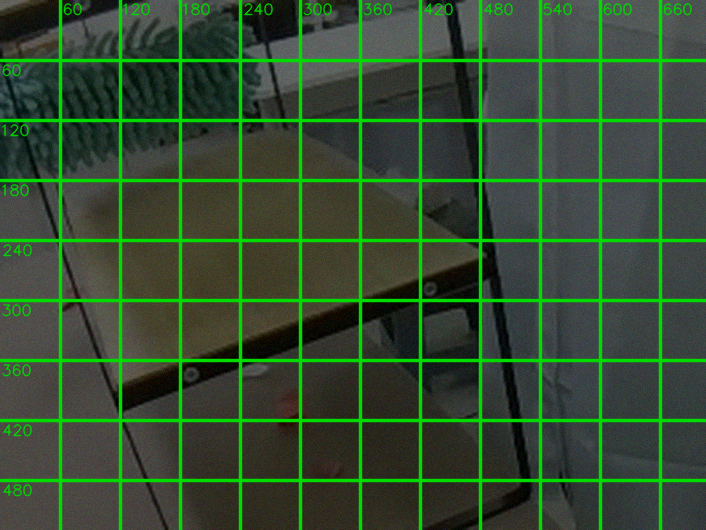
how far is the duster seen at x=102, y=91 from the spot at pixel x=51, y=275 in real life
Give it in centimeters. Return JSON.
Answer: {"answer_cm": 41.2}
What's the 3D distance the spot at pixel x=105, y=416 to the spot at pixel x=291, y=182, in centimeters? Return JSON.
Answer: {"answer_cm": 25.4}
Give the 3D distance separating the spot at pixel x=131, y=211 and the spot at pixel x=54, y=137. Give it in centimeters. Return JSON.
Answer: {"answer_cm": 11.8}
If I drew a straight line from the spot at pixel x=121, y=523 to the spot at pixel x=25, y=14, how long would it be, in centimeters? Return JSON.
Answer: {"answer_cm": 36.7}
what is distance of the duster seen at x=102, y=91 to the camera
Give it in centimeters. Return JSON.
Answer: {"answer_cm": 76.7}
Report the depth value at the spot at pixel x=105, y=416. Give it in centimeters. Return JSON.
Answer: {"answer_cm": 77.1}
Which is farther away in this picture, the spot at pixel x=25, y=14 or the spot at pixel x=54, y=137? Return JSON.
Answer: {"answer": "spot at pixel x=54, y=137"}
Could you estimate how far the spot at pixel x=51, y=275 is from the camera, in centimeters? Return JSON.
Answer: {"answer_cm": 111.8}
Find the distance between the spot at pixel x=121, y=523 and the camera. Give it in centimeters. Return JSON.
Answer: {"answer_cm": 62.6}
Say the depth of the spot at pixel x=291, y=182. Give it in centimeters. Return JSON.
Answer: {"answer_cm": 69.7}
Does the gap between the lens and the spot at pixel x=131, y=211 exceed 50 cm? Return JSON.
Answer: {"answer": true}
